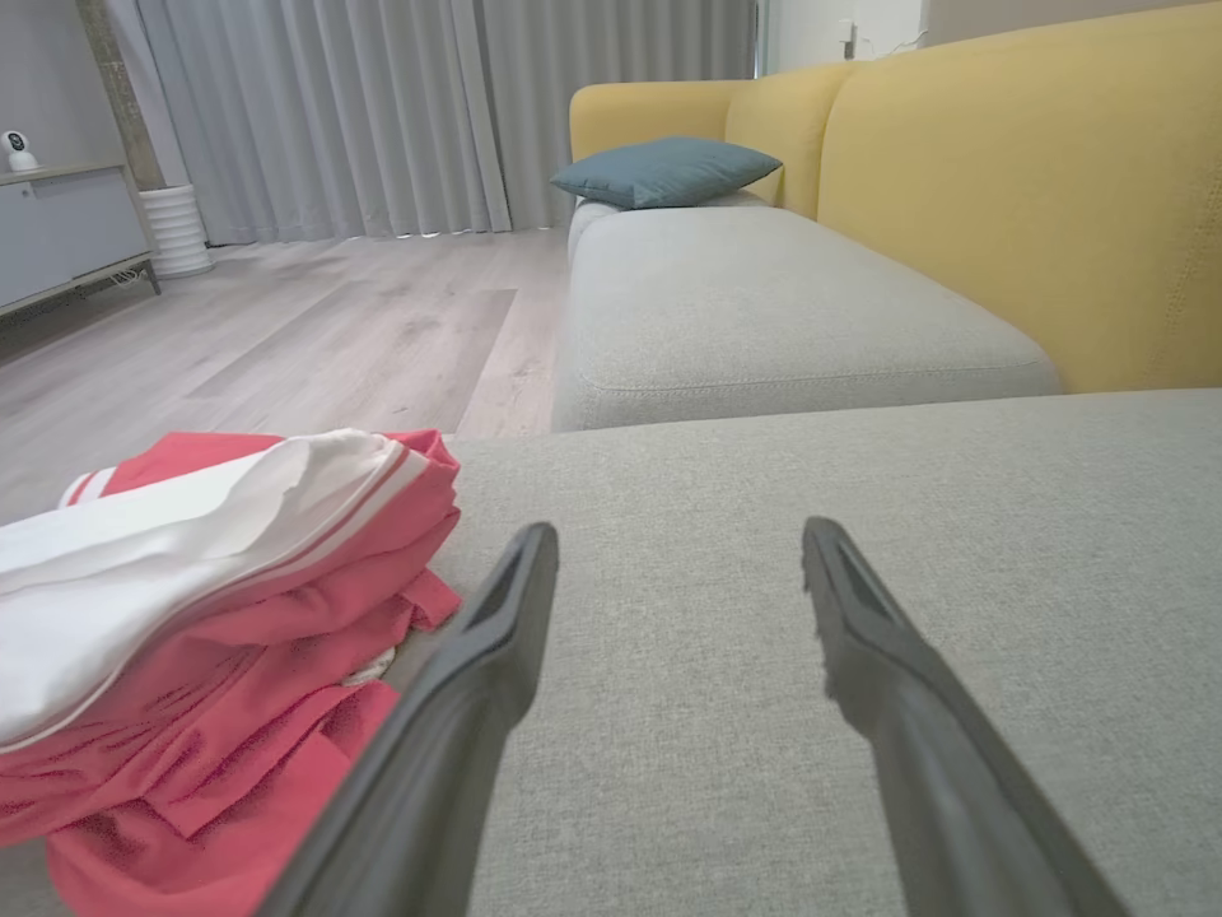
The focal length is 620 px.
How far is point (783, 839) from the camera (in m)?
0.20
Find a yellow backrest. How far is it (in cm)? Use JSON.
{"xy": [1165, 176], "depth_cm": 58.0}
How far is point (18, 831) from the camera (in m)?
0.17
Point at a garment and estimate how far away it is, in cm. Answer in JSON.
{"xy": [181, 781], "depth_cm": 19.4}
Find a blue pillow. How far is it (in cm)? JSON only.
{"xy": [679, 170], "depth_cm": 160.9}
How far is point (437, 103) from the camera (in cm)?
319.2
